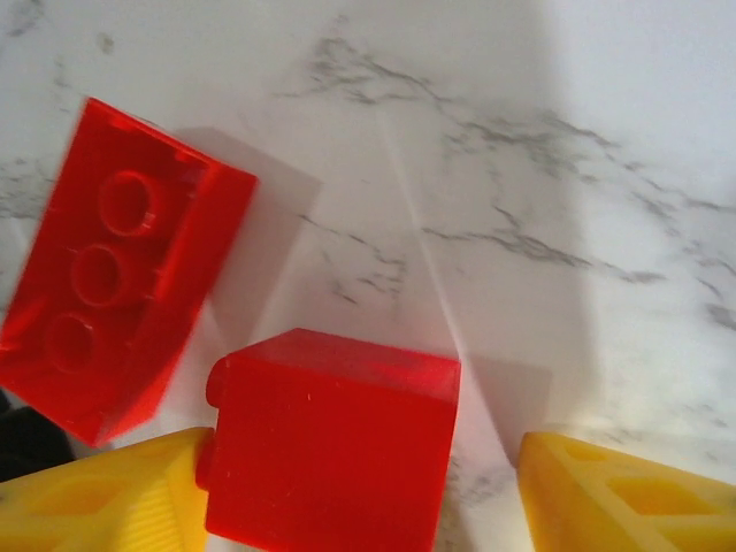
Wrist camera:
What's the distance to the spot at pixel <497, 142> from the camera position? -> 0.093 m
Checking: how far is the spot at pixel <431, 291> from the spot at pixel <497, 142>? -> 0.034 m
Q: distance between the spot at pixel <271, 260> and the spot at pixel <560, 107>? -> 0.070 m
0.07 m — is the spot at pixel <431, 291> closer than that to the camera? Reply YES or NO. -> NO
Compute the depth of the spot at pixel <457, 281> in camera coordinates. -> 0.096 m
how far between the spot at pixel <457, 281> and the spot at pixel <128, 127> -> 0.073 m
